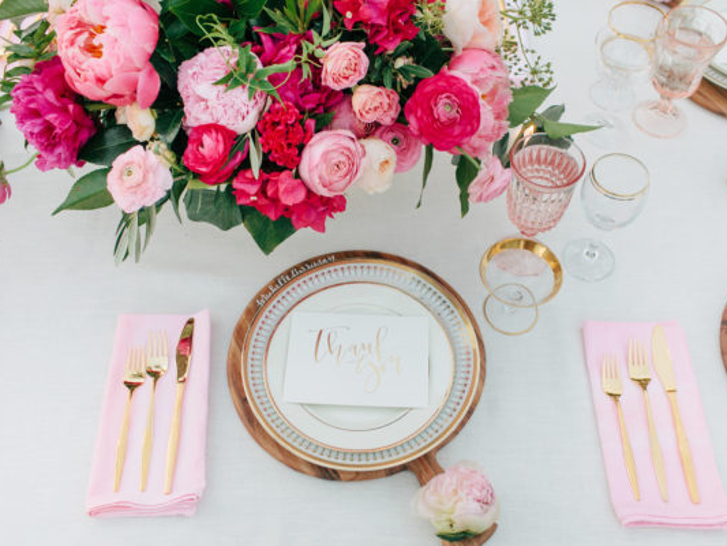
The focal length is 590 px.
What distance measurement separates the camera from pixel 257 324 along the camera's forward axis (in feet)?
2.80

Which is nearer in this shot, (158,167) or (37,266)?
(158,167)

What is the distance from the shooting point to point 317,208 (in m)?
0.75

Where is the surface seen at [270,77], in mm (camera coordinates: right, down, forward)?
(-107, -227, 692)

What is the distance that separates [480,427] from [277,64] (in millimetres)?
526

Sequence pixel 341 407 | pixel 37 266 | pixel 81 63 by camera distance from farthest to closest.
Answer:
1. pixel 37 266
2. pixel 341 407
3. pixel 81 63

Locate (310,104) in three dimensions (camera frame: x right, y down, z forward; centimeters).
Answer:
(-6, -20, 71)

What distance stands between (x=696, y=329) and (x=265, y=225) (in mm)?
645

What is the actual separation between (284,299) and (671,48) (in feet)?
2.41

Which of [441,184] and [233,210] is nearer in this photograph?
[233,210]

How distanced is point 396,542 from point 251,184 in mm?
468

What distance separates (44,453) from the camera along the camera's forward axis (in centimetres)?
79

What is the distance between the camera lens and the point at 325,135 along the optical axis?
70 centimetres

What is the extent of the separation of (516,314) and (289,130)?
1.42 feet

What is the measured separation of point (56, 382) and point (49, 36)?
463 millimetres

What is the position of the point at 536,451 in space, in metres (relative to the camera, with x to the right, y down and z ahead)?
(0.23, 0.24, 0.78)

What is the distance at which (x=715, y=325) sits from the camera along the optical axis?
865 mm

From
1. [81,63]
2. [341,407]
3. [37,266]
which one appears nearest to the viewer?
[81,63]

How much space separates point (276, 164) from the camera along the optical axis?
0.73 m

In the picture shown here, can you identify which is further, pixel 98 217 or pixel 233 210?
pixel 98 217

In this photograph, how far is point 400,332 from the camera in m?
0.84

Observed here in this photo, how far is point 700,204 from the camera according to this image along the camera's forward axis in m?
0.99

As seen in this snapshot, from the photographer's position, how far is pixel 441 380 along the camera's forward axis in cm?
80
